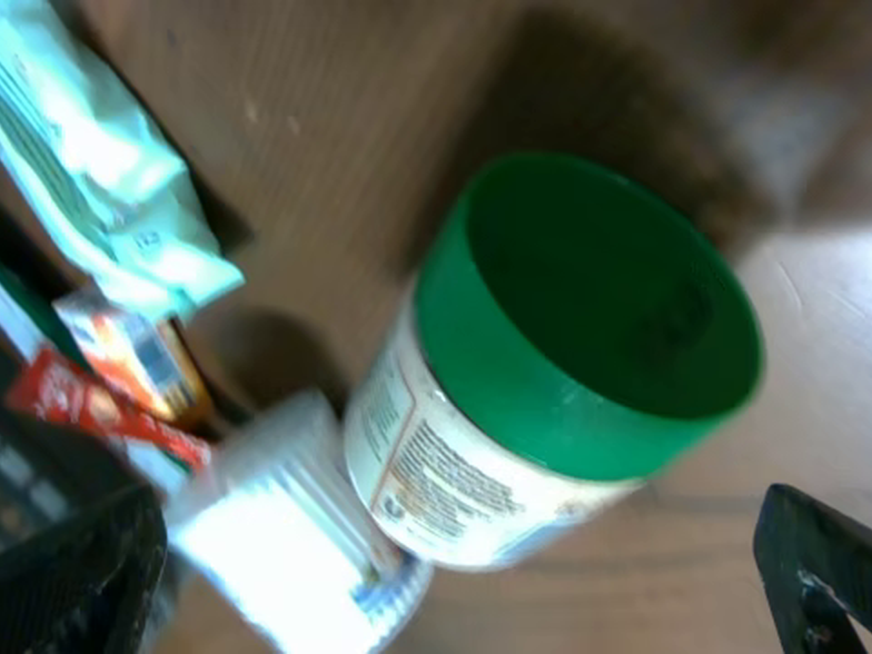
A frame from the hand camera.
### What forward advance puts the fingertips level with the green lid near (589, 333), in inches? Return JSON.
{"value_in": 0.6}

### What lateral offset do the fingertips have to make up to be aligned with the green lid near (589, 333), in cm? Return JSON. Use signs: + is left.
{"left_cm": -2.2}

